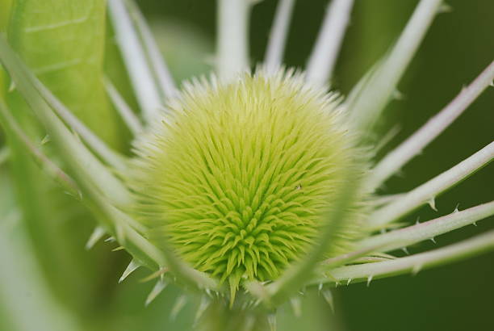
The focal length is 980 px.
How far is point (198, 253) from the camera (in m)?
0.146
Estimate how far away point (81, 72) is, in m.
0.159
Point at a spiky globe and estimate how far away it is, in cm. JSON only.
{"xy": [243, 174], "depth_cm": 14.7}
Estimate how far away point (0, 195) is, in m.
0.189
